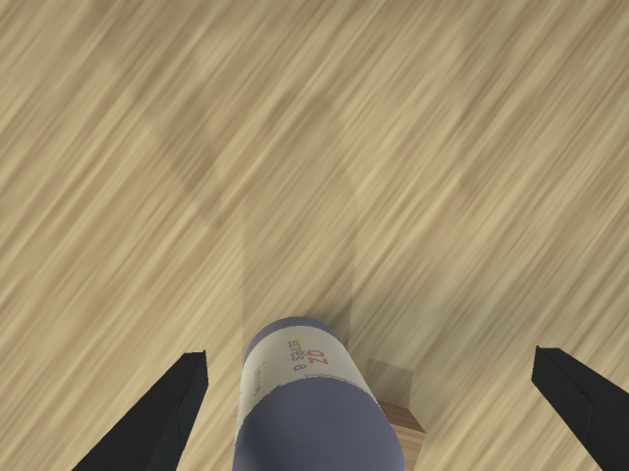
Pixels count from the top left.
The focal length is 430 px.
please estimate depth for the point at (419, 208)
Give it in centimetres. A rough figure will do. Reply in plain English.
It's about 19 cm away.
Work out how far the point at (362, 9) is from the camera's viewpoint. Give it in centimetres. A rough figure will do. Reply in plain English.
Close to 18 cm.
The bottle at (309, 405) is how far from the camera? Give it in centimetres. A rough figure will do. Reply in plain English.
It's 11 cm away.
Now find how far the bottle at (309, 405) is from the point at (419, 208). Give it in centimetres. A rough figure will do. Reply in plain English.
Just about 11 cm.
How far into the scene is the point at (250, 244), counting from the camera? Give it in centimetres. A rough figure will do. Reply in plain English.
18 cm from the camera.
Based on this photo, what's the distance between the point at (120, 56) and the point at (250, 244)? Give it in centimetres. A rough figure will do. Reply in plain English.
About 9 cm.
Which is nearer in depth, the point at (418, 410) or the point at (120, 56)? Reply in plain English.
That's the point at (120, 56).
